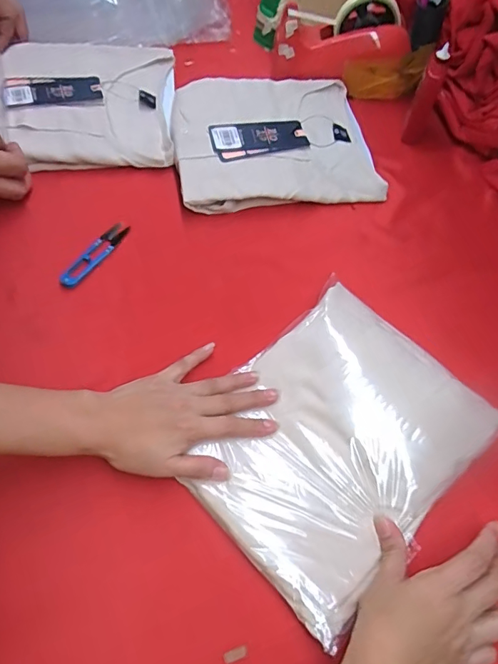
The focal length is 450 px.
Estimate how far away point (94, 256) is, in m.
0.506
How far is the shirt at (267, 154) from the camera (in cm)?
59.3
